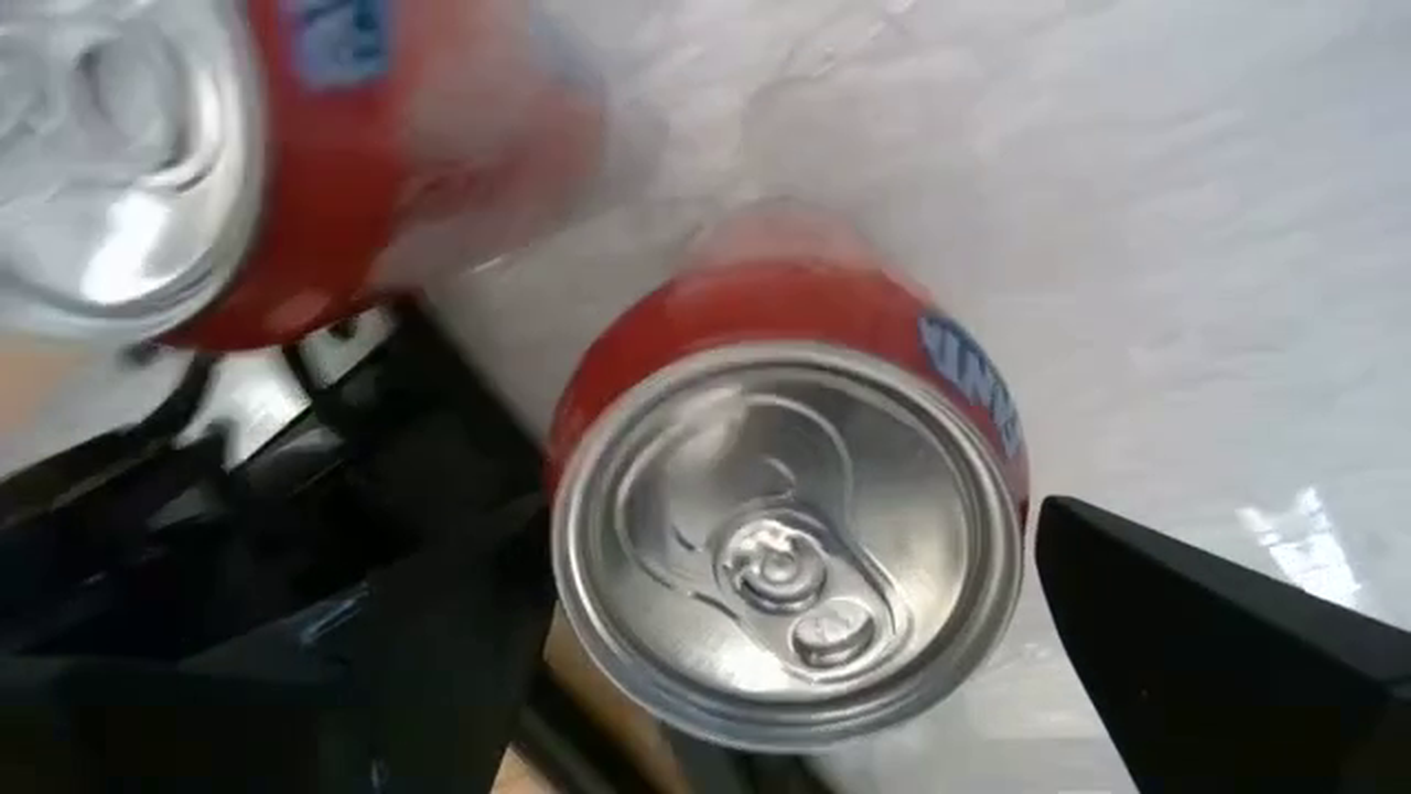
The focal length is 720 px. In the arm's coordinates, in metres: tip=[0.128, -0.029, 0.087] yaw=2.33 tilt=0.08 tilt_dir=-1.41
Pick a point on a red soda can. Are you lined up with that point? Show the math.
Red soda can: pixel (790, 462)
Going straight down, the gripper lands at: (778, 529)
Gap right in the picture: about 0.001 m
Gap up in the picture: about 0.018 m
Picture right, in the arm's axes = (cos(yaw), sin(yaw)) = (cos(2.33), sin(2.33)) = (-0.688, 0.725)
Picture up, in the arm's axes = (-sin(yaw), cos(yaw)) = (-0.725, -0.688)
Move = gap right * picture right + gap up * picture up = 0.001 * (-0.688, 0.725) + 0.018 * (-0.725, -0.688) = (-0.014, -0.012) m
New position = tip + move = (0.128, -0.029) + (-0.014, -0.012) = (0.114, -0.041) m
Distance to move = sqrt((-0.014)^2 + (-0.012)^2) = 0.018 m
Lined up (within 0.02 m)? 0.018 < 0.02, so yes
